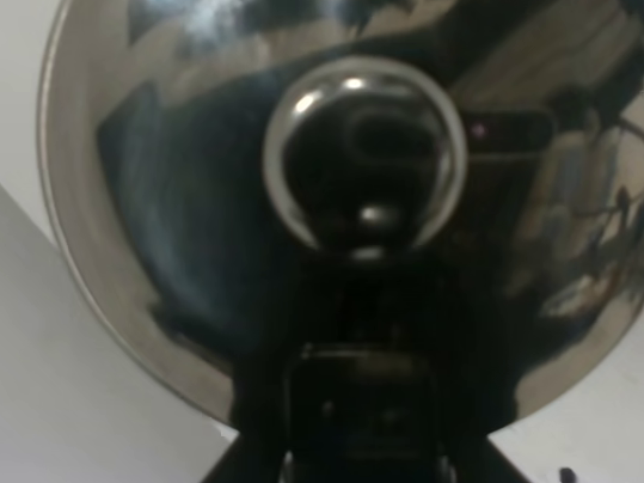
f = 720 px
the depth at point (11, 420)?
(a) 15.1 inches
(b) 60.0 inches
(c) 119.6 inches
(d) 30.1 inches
(a) 15.1 inches
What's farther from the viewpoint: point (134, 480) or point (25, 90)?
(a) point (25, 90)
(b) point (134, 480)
(b) point (134, 480)
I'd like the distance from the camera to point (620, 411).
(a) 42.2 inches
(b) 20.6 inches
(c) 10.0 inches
(c) 10.0 inches
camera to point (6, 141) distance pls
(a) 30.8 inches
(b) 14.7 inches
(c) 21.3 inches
(b) 14.7 inches
